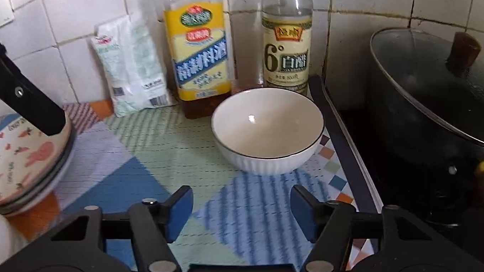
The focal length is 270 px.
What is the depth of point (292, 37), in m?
0.298
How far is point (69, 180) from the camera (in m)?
0.296
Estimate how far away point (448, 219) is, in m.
0.254
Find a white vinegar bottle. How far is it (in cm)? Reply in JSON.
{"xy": [286, 26], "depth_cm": 29.0}
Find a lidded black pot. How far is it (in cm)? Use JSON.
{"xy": [444, 105], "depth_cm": 21.0}
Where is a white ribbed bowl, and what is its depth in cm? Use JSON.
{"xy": [267, 129], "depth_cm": 31.0}
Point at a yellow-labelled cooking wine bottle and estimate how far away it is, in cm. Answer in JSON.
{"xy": [196, 34], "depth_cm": 30.0}
